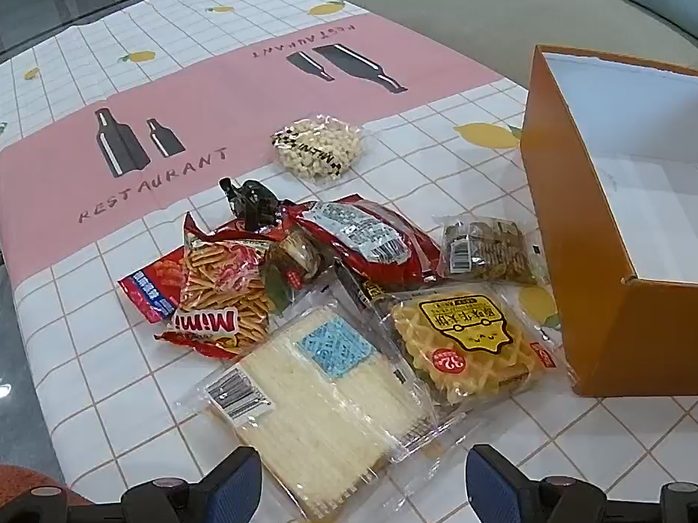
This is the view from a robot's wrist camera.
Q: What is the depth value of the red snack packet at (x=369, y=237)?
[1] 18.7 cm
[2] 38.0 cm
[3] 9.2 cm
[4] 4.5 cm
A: [2] 38.0 cm
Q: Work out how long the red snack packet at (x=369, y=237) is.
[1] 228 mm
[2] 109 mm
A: [2] 109 mm
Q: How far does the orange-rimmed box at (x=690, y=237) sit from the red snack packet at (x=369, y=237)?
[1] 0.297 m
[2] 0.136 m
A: [1] 0.297 m
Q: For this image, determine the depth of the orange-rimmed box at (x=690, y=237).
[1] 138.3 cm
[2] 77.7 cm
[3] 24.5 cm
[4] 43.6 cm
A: [4] 43.6 cm
